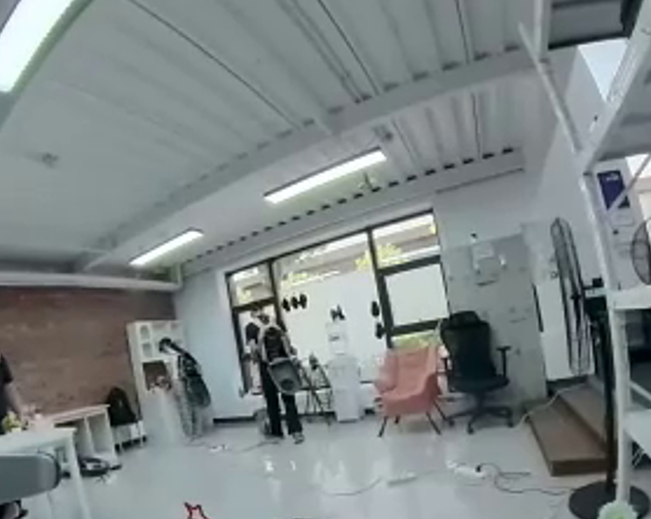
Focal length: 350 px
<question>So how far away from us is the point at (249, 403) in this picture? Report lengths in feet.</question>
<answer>15.7</answer>
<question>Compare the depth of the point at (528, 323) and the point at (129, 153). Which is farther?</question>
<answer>point at (528, 323)</answer>
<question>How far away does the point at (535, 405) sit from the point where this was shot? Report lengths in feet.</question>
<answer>10.2</answer>
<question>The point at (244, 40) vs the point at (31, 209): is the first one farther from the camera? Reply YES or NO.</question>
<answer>NO</answer>
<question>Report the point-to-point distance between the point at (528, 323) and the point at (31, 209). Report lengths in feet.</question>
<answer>17.5</answer>
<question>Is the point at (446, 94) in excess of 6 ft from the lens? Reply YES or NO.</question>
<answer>YES</answer>
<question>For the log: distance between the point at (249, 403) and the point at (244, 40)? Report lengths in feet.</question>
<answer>14.5</answer>
